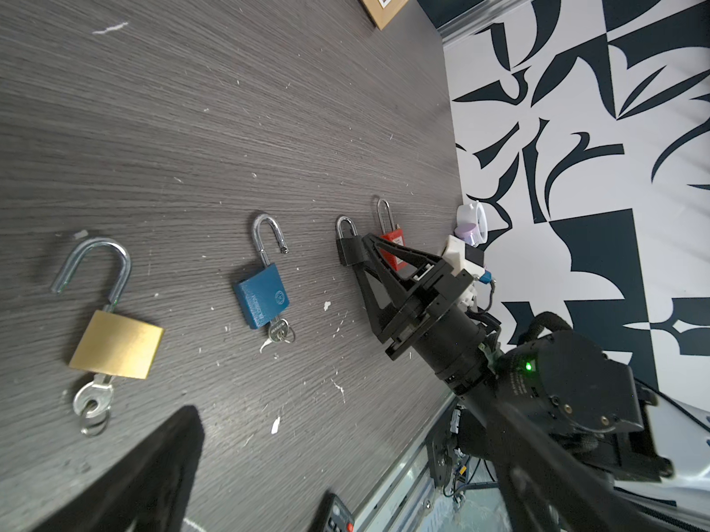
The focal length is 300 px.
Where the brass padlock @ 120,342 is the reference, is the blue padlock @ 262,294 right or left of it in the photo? right
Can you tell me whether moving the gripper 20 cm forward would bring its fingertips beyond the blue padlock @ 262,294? yes
